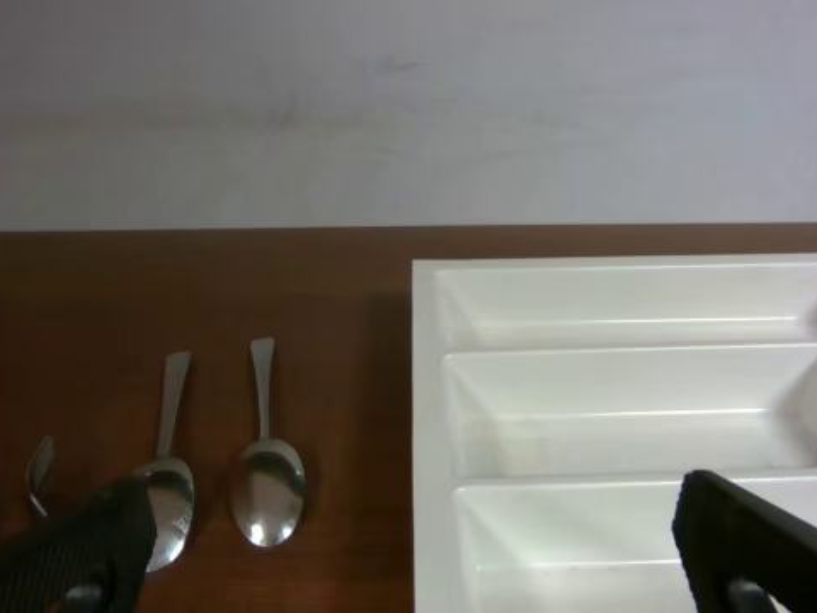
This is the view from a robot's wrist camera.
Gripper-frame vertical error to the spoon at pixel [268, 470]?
Down by 14.2 cm
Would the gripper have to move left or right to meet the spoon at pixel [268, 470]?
Left
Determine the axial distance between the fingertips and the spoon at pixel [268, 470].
16.2 cm
